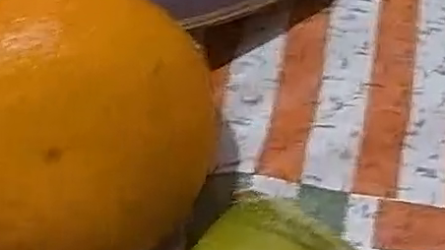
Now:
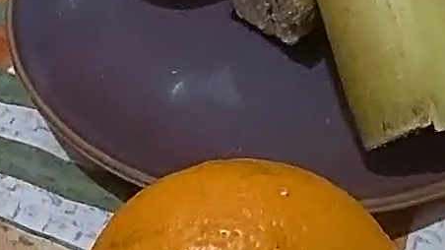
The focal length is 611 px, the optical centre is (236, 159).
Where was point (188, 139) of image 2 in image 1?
hidden
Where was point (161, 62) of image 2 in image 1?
out of view
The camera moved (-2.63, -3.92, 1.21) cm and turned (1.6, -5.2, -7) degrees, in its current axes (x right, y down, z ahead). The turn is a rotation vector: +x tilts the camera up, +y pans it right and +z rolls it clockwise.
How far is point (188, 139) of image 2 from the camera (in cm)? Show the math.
Same point in image 1: hidden, so can't triangulate
Depth ≈ 16.6 cm
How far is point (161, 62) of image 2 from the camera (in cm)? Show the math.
Same point in image 1: out of view, so can't triangulate
Depth ≈ 18.7 cm
